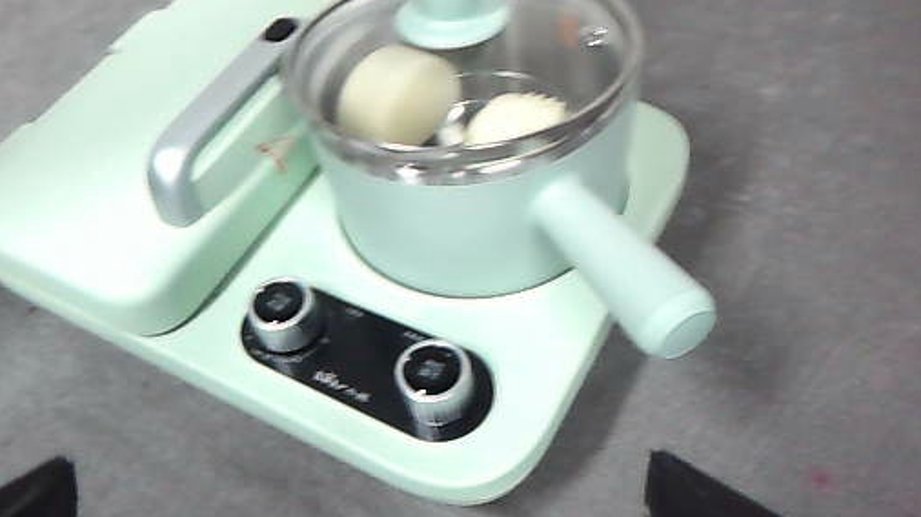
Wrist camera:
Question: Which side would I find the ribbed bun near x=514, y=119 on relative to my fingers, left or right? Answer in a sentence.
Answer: To reach the ribbed bun near x=514, y=119, the hand has to go right.

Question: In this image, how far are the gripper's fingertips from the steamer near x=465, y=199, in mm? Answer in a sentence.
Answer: The separation between the fingertips and the steamer near x=465, y=199 measures 233mm.

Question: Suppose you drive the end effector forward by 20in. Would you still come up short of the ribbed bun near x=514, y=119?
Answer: No

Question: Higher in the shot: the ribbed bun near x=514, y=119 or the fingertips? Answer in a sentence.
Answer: The ribbed bun near x=514, y=119 is higher in the shot.

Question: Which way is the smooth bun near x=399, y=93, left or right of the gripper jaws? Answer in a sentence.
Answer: To grasp the smooth bun near x=399, y=93, the jaws have to slide right.

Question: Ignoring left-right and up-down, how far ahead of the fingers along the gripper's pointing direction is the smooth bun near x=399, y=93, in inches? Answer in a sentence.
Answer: The along-axis distance from the fingertips to the smooth bun near x=399, y=93 works out to 11.9in.

